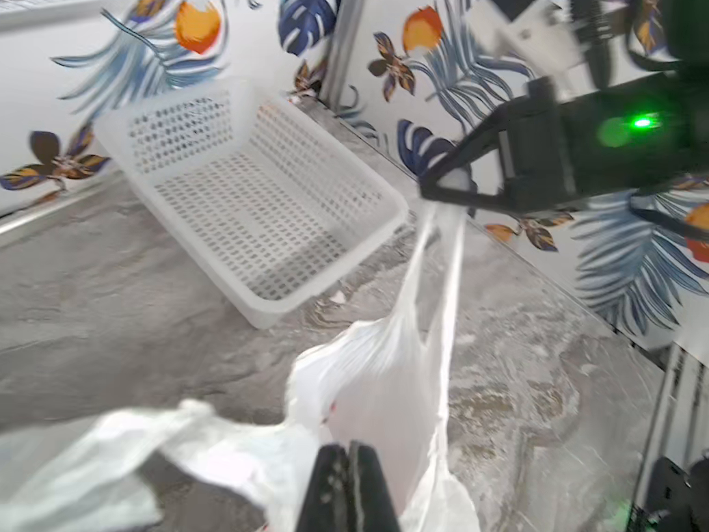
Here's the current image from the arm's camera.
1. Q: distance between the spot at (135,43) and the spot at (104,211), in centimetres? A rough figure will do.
20
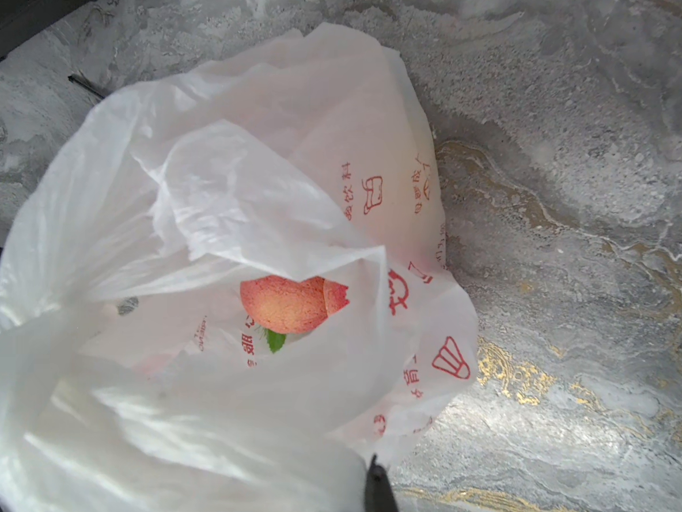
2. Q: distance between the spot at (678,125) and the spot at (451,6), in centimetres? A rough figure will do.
14
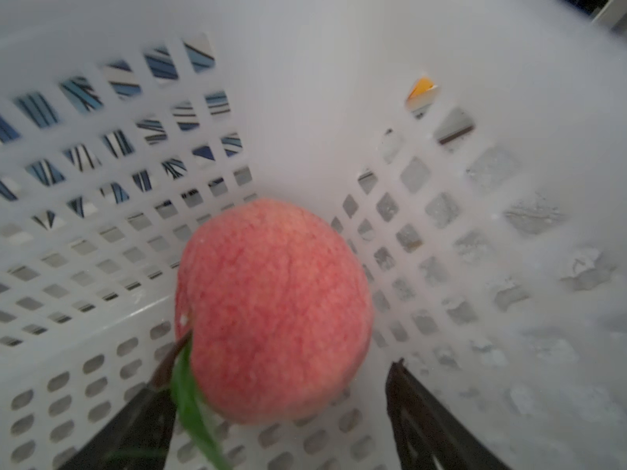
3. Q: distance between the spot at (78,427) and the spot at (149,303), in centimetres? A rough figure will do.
5
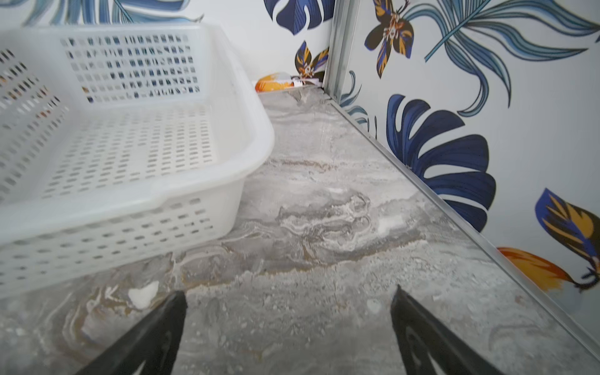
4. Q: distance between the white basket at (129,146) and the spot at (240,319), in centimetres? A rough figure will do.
26
